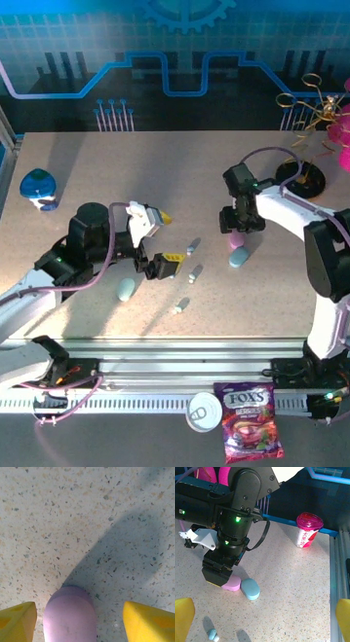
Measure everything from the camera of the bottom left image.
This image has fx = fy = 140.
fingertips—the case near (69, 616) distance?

1.1 cm

